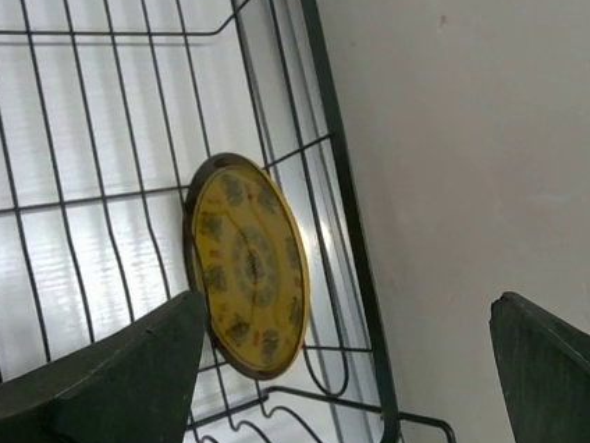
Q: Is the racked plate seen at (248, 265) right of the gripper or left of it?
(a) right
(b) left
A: b
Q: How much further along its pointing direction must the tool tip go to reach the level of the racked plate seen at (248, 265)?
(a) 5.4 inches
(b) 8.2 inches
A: a
